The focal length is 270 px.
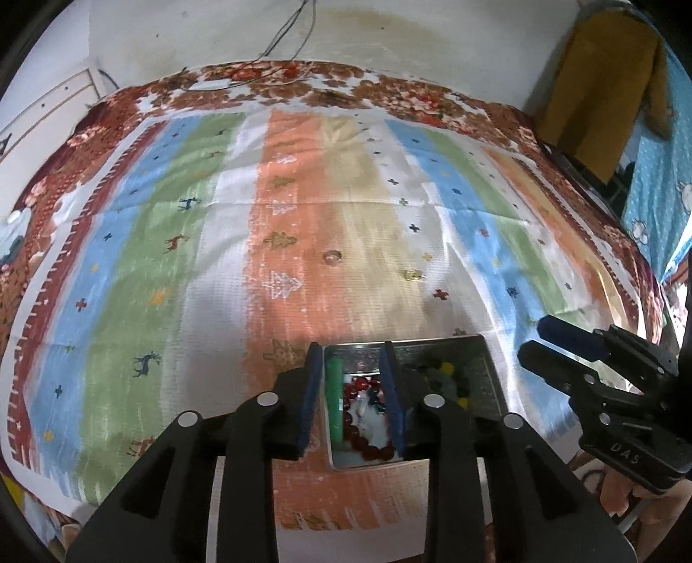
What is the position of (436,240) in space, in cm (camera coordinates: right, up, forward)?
(12.5, 6.7, 37.0)

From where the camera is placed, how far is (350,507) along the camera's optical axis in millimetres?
158

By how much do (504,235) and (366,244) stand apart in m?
0.284

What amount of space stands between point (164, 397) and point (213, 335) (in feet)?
0.257

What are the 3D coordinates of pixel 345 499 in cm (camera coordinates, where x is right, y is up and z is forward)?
(-0.4, -17.2, 16.3)

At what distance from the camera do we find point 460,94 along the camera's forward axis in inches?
34.14

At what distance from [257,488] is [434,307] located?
0.284 meters

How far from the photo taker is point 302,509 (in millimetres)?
151

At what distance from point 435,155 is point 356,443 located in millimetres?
605

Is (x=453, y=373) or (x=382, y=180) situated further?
(x=382, y=180)

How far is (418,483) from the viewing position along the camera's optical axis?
0.582 feet

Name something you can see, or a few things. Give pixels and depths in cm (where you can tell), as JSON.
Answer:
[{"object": "green bangle", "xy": [334, 398]}, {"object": "clear ring", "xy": [331, 257]}, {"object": "red bead bracelet", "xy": [368, 448]}, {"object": "gold ring", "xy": [412, 273]}, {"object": "yellow garment", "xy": [606, 87]}, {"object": "open metal tin", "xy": [491, 376], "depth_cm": 18.7}]

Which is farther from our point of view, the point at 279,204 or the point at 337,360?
the point at 279,204

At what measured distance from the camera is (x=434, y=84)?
0.843m

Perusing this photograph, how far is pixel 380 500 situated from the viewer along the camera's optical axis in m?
0.165

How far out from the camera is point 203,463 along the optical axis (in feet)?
0.177

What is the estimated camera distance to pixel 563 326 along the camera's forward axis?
13.6cm

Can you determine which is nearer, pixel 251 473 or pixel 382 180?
pixel 251 473
